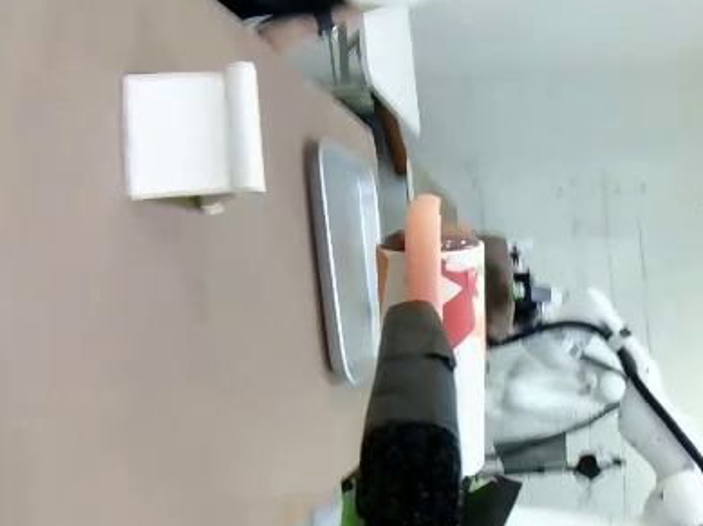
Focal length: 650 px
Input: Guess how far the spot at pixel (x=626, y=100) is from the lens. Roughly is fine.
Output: roughly 152 in
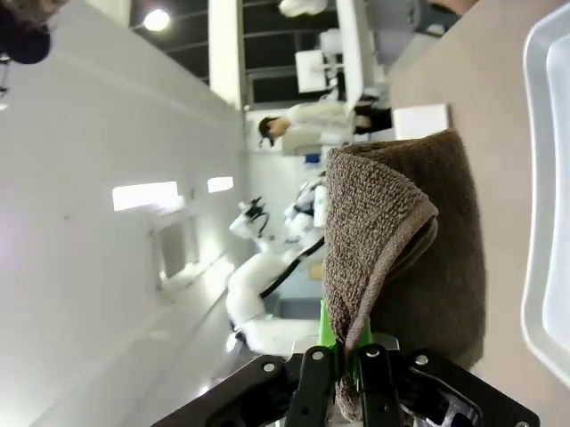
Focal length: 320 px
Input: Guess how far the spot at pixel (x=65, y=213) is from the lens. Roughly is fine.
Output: roughly 67 in
